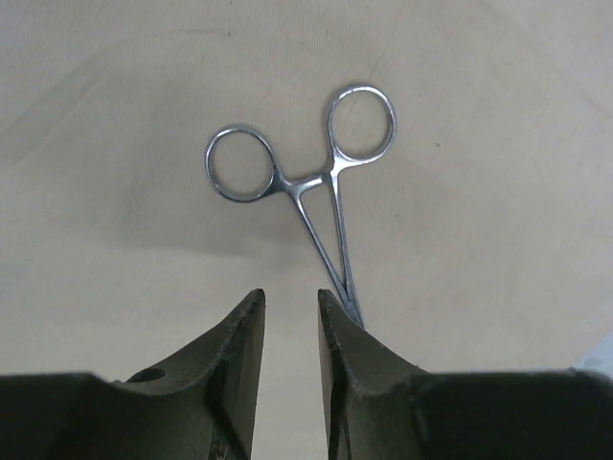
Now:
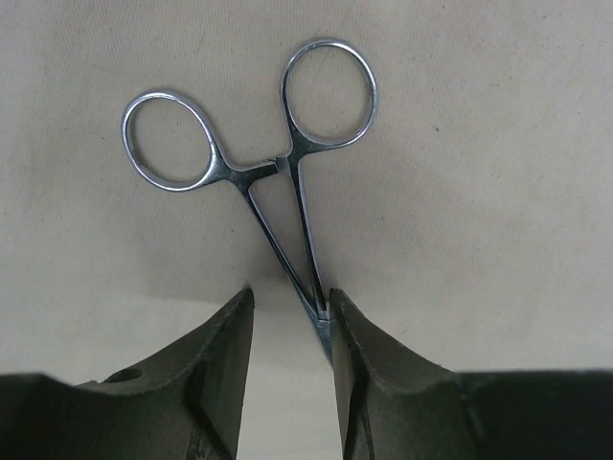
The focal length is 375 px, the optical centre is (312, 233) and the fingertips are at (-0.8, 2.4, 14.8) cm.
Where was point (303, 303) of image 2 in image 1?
[336, 287]
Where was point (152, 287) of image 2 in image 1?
[214, 282]
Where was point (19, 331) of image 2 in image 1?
[100, 327]
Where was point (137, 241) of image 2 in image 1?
[205, 243]
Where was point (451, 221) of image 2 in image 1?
[450, 215]
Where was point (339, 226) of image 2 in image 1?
[365, 223]
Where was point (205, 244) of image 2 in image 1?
[260, 244]
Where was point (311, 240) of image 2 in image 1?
[343, 235]
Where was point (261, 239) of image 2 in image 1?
[305, 237]
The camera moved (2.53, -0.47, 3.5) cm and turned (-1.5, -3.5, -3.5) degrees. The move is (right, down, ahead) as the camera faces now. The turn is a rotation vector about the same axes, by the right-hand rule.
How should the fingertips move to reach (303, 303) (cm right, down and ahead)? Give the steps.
Match in image 1: (336, 287)
Lens distortion: small
With the camera's turn undone = (336, 287) rotated by (1.5, 3.5, 3.5) degrees = (356, 279)
Disparity in x = 356 - 303 = 53 px
Pixels from centre = 356 - 312 = 44 px
Depth = (focal length * move right - pixels from centre * move ahead) / disparity = (375 * 2.53 - 44 * 3.5) / 53 = (948.75 - 154) / 53 = 794.75 / 53 = 15.0 cm
Right of the camera = (x - centre x) * depth / focal length = (303 - 312) * 15.0 / 375 = -0.4 cm
Down from the camera = (y - centre y) * depth / focal length = (303 - 233) * 15.0 / 375 = 2.8 cm
From the fingertips = (right, down, depth) - fingertips = (-0.4, 2.8, 15.0) - (-0.8, 2.4, 14.8) = (0.4, 0.4, 0.2) cm
Between the fingers? yes
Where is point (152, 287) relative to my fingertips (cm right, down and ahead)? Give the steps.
Match in image 1: (214, 282)
Lens distortion: small
With the camera's turn undone = (214, 282) rotated by (1.5, 3.5, 3.5) degrees = (236, 266)
Disparity in x = 236 - 152 = 84 px
Pixels from centre = 236 - 312 = -76 px
Depth = (focal length * move right - pixels from centre * move ahead) / disparity = (375 * 2.53 - (-76) * 3.5) / 84 = (948.75 - (-266)) / 84 = 1214.75 / 84 = 14.5 cm
Right of the camera = (x - centre x) * depth / focal length = (152 - 312) * 14.5 / 375 = -6.2 cm
Down from the camera = (y - centre y) * depth / focal length = (287 - 233) * 14.5 / 375 = 2.1 cm
From the fingertips = (right, down, depth) - fingertips = (-6.2, 2.1, 14.5) - (-0.8, 2.4, 14.8) = (-5.4, -0.3, -0.3) cm
Between the fingers? no
